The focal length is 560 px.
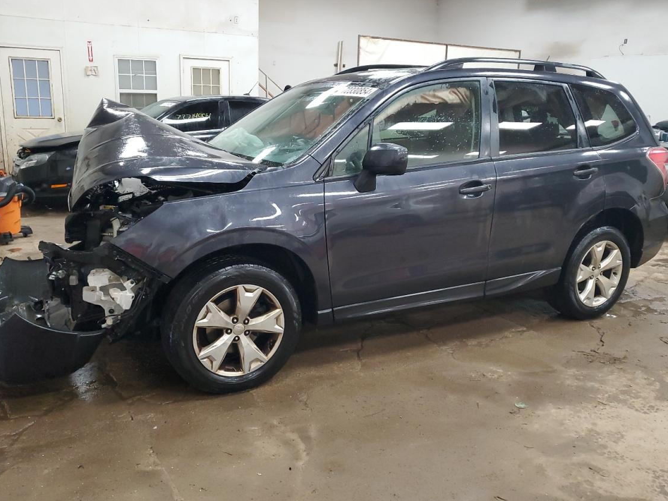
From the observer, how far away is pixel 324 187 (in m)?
3.02

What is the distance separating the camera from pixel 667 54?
12.6 metres

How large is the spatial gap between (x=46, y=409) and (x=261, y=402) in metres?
1.07

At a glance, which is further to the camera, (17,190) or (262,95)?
(262,95)

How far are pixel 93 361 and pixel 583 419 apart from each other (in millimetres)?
2744

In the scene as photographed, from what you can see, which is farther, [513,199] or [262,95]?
[262,95]

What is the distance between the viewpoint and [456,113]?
345cm

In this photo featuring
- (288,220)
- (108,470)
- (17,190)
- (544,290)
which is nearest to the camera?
(108,470)

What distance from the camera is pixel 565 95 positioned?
12.6 ft

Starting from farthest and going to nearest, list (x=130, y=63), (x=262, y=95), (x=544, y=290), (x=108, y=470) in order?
(x=262, y=95), (x=130, y=63), (x=544, y=290), (x=108, y=470)

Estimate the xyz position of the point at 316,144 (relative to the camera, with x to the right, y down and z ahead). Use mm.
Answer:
(-94, -582, 3087)

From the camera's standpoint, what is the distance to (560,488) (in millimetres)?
2390

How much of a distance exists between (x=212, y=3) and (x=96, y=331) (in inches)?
401

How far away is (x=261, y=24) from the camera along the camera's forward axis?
50.5 feet

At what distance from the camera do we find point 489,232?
137 inches

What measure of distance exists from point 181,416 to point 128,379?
0.52 m

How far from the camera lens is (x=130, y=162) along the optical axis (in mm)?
2715

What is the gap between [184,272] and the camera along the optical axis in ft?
9.34

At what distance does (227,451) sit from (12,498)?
2.80 ft

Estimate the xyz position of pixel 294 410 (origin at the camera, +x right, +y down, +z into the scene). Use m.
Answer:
(-0.20, 0.82, 2.90)

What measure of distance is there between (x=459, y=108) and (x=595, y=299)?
1812mm

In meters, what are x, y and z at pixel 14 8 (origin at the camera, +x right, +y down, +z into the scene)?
(-5.64, -4.27, 9.80)

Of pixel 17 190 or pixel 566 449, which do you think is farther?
pixel 17 190
